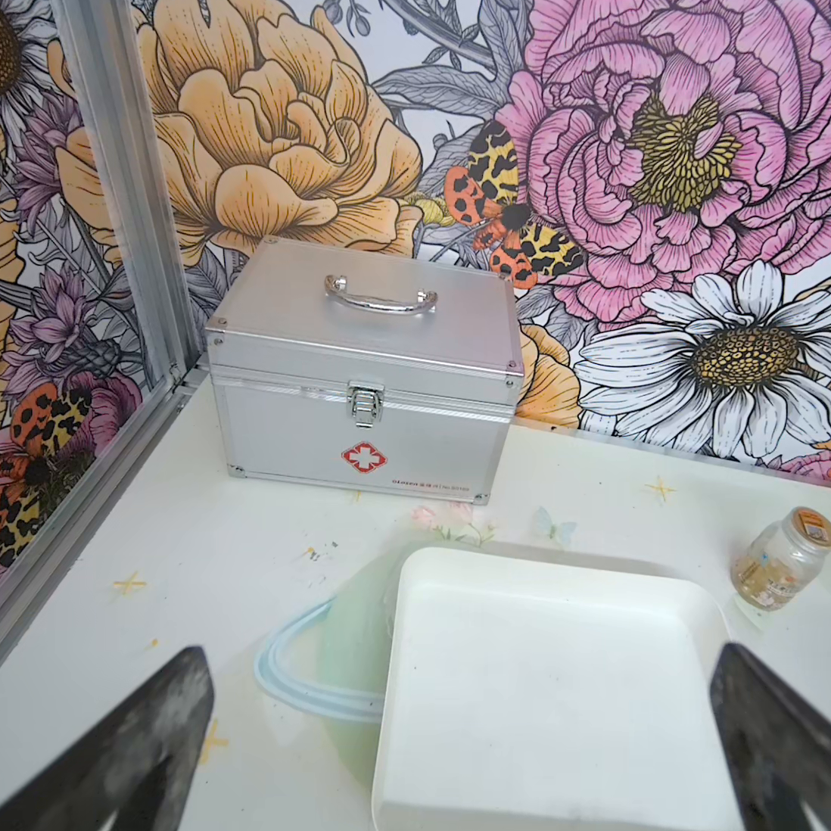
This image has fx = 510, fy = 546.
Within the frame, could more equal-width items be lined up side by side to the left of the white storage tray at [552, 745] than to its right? Yes
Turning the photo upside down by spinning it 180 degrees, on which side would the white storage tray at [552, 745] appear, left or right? Left
